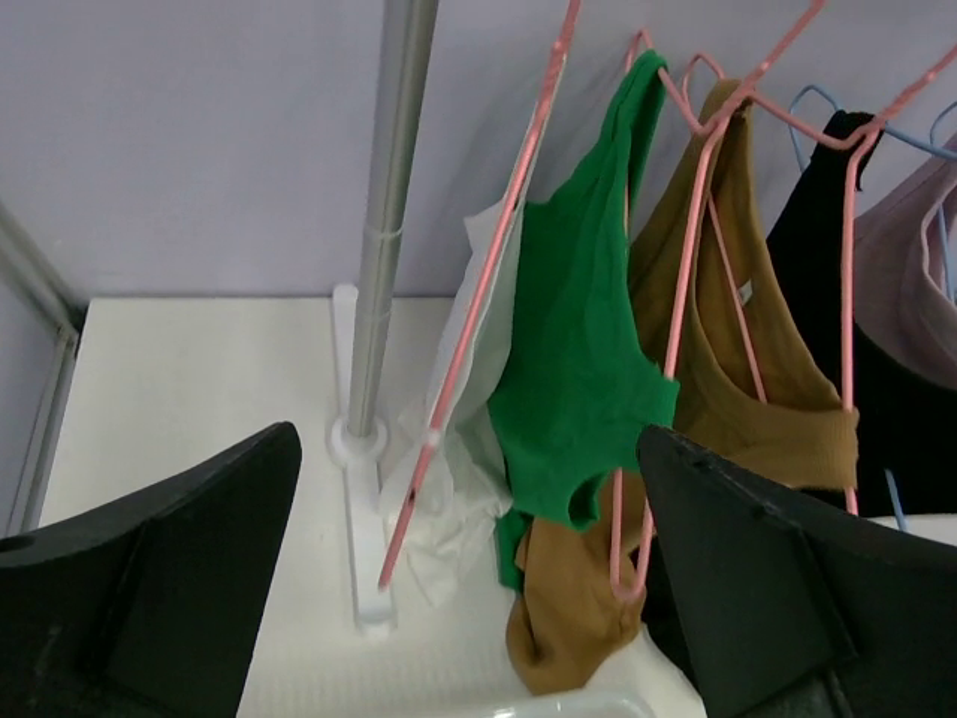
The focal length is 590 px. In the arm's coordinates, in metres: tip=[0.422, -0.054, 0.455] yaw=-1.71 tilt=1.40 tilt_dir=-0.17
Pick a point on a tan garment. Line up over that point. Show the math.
Tan garment: at (796, 440)
Going straight down, the gripper lands at: (389, 631)
Offset right in the image ≈ 0.188 m
Offset up in the image ≈ 0.060 m
Image right, in the arm's axes = (cos(yaw), sin(yaw)) = (cos(-1.71), sin(-1.71)) = (-0.139, -0.990)
Image up, in the arm's axes = (-sin(yaw), cos(yaw)) = (0.990, -0.139)
Move = offset right × image right + offset up × image up = 0.188 × (-0.139, -0.990) + 0.060 × (0.990, -0.139) = (0.033, -0.194) m
Target = tip + move = (0.422, -0.054) + (0.033, -0.194) = (0.455, -0.248) m
Length of the move = √(0.033² + (-0.194)²) = 0.197 m
Lined up before moving (within 0.02 m)? 0.197 ≥ 0.02, so no
